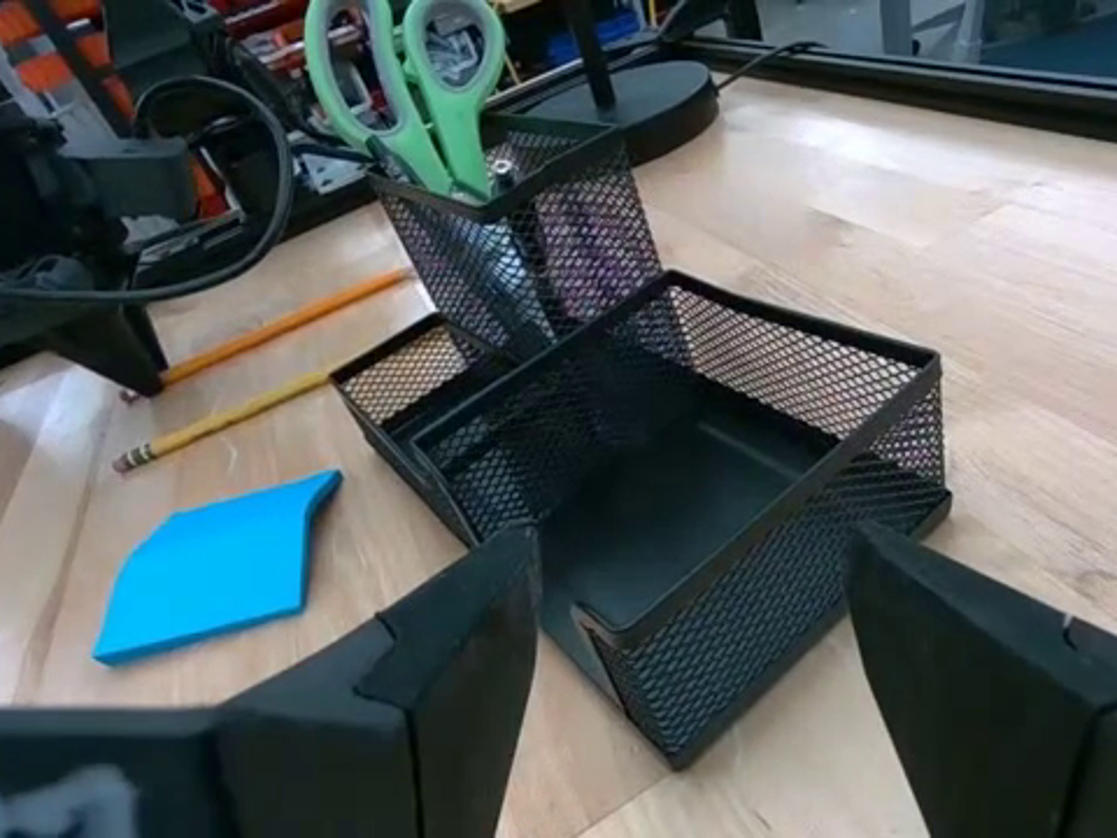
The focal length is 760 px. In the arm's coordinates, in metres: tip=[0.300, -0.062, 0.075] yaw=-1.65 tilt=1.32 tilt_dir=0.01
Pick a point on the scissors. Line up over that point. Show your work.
Scissors: at (447, 166)
Going straight down, the gripper lands at: (794, 827)
Error right in the picture ≈ -0.076 m
Error up in the picture ≈ 0.210 m
Picture right, in the arm's axes = (cos(yaw), sin(yaw)) = (cos(-1.65), sin(-1.65)) = (-0.079, -0.997)
Picture up, in the arm's axes = (-sin(yaw), cos(yaw)) = (0.997, -0.079)
Move = error right × picture right + error up × picture up = -0.076 × (-0.079, -0.997) + 0.210 × (0.997, -0.079) = (0.215, 0.059) m
Target = tip + move = (0.300, -0.062) + (0.215, 0.059) = (0.515, -0.003) m
Distance to move = √(0.215² + 0.059²) = 0.223 m
Lined up before the move (within 0.02 m)? 0.223 ≥ 0.02, so no
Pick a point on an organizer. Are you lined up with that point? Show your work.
Organizer: at (536, 257)
Going straight down, the gripper lands at: (794, 827)
Error right in the picture ≈ -0.040 m
Error up in the picture ≈ 0.138 m
Picture right, in the arm's axes = (cos(yaw), sin(yaw)) = (cos(-1.65), sin(-1.65)) = (-0.079, -0.997)
Picture up, in the arm's axes = (-sin(yaw), cos(yaw)) = (0.997, -0.079)
Move = error right × picture right + error up × picture up = -0.040 × (-0.079, -0.997) + 0.138 × (0.997, -0.079) = (0.141, 0.029) m
Target = tip + move = (0.300, -0.062) + (0.141, 0.029) = (0.441, -0.033) m
Distance to move = √(0.141² + 0.029²) = 0.144 m
Lined up (within 0.02 m)? 0.144 ≥ 0.02, so no
